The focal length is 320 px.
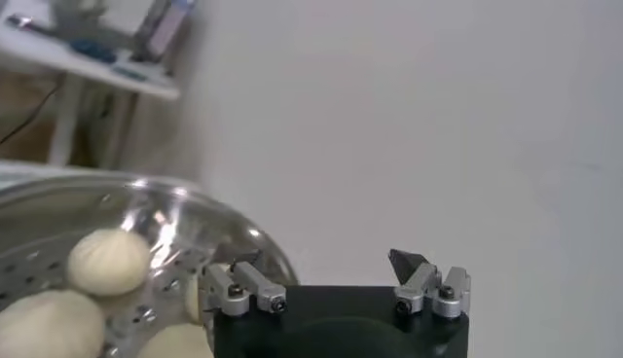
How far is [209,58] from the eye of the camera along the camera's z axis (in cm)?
102.9

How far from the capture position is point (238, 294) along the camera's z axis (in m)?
0.14

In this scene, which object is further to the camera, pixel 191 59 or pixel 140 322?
pixel 191 59

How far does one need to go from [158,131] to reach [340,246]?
107.9 centimetres

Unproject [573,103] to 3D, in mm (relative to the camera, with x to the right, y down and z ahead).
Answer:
(275, -82, 336)

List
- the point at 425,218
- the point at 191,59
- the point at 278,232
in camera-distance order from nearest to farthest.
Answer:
the point at 425,218 → the point at 278,232 → the point at 191,59

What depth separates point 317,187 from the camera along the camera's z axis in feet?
1.97

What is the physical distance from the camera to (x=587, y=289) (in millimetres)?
312

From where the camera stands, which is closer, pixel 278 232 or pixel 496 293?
pixel 496 293

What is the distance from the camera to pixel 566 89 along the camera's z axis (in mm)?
342

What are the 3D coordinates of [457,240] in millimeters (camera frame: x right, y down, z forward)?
(179, 76, 402)

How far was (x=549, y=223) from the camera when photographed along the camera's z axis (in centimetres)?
33.7

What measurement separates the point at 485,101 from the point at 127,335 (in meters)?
0.47

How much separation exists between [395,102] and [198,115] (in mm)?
751

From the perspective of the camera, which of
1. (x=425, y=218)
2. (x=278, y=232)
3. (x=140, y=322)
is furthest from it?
(x=278, y=232)

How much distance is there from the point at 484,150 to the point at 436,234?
123mm

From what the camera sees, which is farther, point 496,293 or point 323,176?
point 323,176

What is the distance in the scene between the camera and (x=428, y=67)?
0.46 metres

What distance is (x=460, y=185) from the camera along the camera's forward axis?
0.41 meters

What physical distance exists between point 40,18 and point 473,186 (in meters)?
0.96

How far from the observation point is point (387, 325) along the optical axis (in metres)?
0.14

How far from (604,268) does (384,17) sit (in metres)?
0.45

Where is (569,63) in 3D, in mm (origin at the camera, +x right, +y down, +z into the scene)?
(276, -126, 342)
